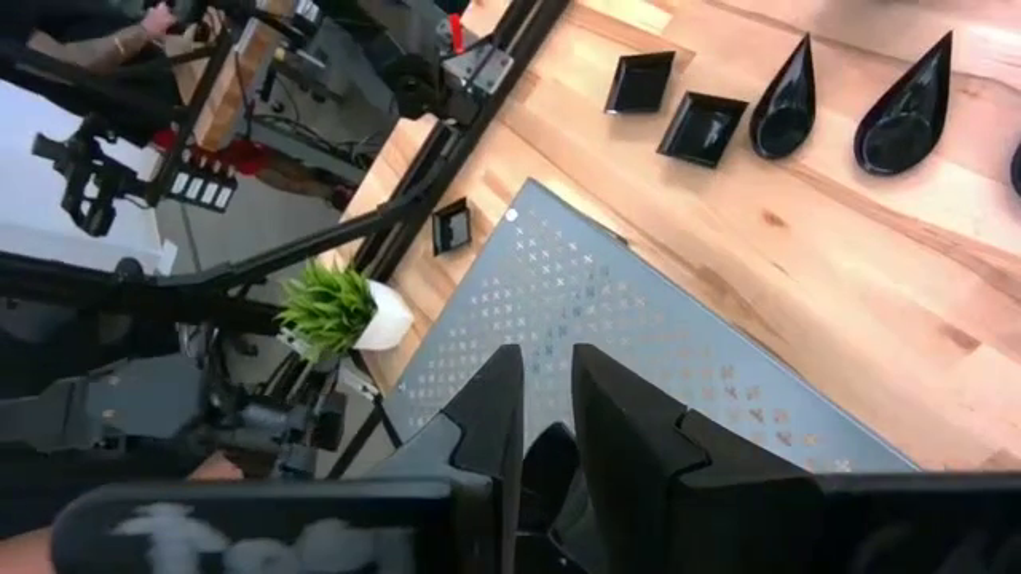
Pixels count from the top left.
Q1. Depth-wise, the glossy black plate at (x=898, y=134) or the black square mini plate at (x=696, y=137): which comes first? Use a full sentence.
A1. Between the glossy black plate at (x=898, y=134) and the black square mini plate at (x=696, y=137), the one closer to the camera is the glossy black plate.

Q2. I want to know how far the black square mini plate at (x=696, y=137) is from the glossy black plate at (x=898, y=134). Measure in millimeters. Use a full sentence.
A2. A straight line from the black square mini plate at (x=696, y=137) to the glossy black plate at (x=898, y=134) would be 148 mm long.

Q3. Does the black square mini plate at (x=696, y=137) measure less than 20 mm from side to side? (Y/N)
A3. N

